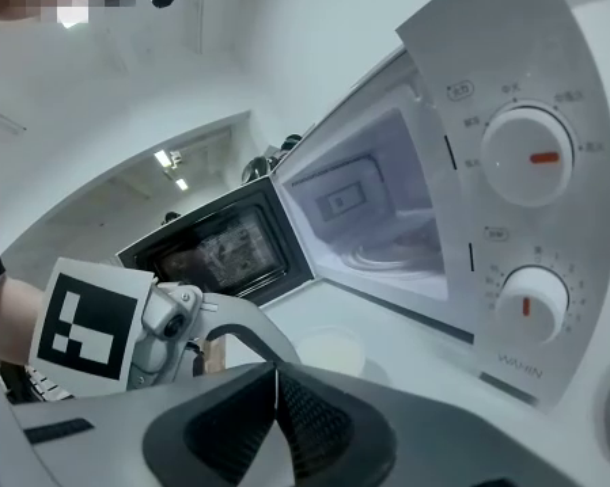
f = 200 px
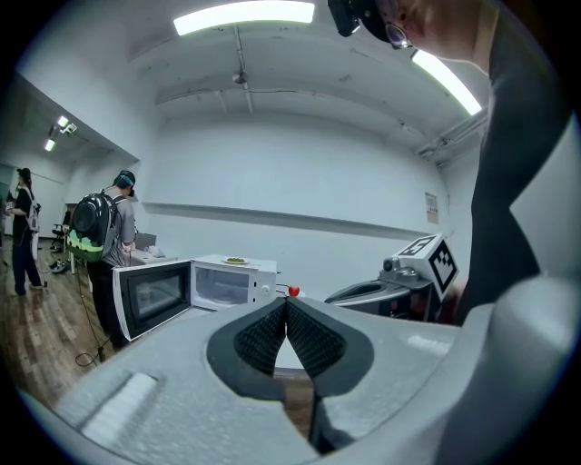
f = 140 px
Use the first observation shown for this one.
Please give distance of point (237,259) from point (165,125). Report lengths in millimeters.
Roughly 2416 millimeters.
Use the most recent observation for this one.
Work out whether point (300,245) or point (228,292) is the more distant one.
Point (300,245).
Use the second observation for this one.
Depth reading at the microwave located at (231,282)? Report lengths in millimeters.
Roughly 846 millimeters.
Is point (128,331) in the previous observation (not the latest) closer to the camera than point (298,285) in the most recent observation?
Yes.
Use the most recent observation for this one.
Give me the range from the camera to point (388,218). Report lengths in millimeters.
Roughly 1792 millimeters.
